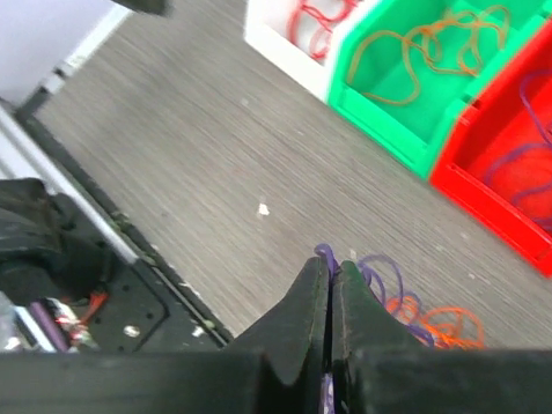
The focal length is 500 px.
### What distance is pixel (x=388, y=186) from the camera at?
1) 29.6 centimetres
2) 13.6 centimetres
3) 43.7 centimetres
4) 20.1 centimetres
3

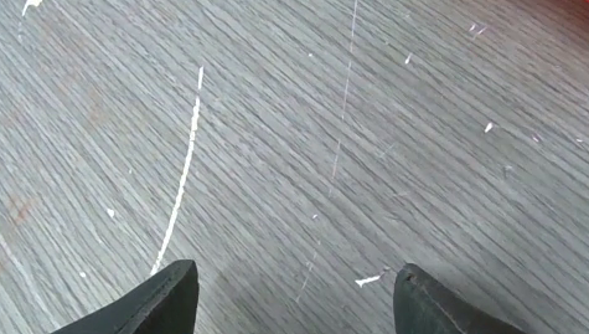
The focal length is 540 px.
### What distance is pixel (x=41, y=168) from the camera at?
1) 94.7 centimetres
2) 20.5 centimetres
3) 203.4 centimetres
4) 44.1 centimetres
2

